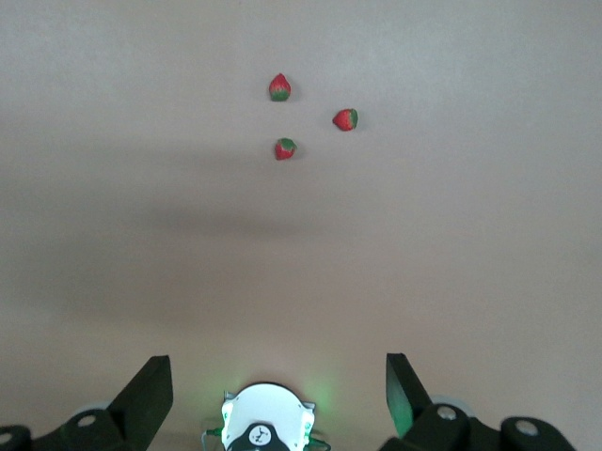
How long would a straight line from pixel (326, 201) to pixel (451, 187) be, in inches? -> ~7.9 in
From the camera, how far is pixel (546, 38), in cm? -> ~50.7 cm
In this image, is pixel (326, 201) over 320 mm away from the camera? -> yes
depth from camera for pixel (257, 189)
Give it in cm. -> ~60.9 cm
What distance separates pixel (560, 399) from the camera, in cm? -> ~70.3 cm
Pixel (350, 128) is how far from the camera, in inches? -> ~21.6 in
